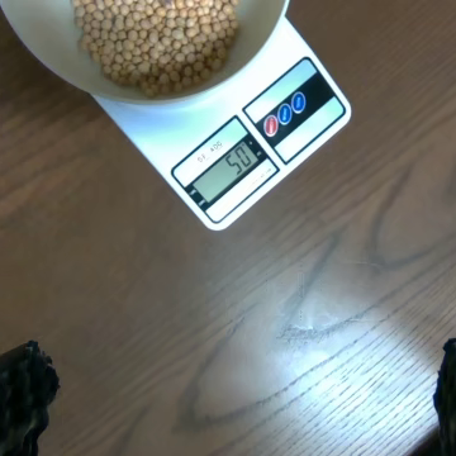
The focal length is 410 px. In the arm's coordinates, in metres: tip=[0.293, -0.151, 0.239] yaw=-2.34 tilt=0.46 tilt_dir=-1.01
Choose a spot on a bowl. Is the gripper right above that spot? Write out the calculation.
Bowl: pixel (47, 23)
Where the gripper would land: (212, 266)
Error right in the picture ≈ -0.104 m
Error up in the picture ≈ 0.158 m
Picture right, in the arm's axes = (cos(yaw), sin(yaw)) = (cos(-2.34), sin(-2.34)) = (-0.696, -0.718)
Picture up, in the arm's axes = (-sin(yaw), cos(yaw)) = (0.718, -0.696)
Move = error right · picture right + error up · picture up = -0.104 · (-0.696, -0.718) + 0.158 · (0.718, -0.696) = (0.186, -0.035) m
New position = tip + move = (0.293, -0.151) + (0.186, -0.035) = (0.479, -0.186) m
Distance to move = √(0.186² + (-0.035)²) = 0.189 m
Lined up (within 0.02 m)? 0.189 ≥ 0.02, so no
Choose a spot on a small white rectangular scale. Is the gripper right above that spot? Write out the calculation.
Small white rectangular scale: pixel (227, 141)
Where the gripper would land: (212, 266)
Error right in the picture ≈ 0.010 m
Error up in the picture ≈ 0.099 m
Picture right, in the arm's axes = (cos(yaw), sin(yaw)) = (cos(-2.34), sin(-2.34)) = (-0.696, -0.718)
Picture up, in the arm's axes = (-sin(yaw), cos(yaw)) = (0.718, -0.696)
Move = error right · picture right + error up · picture up = 0.010 · (-0.696, -0.718) + 0.099 · (0.718, -0.696) = (0.064, -0.076) m
New position = tip + move = (0.293, -0.151) + (0.064, -0.076) = (0.357, -0.227) m
Distance to move = √(0.064² + (-0.076)²) = 0.099 m
Lined up (within 0.02 m)? 0.099 ≥ 0.02, so no
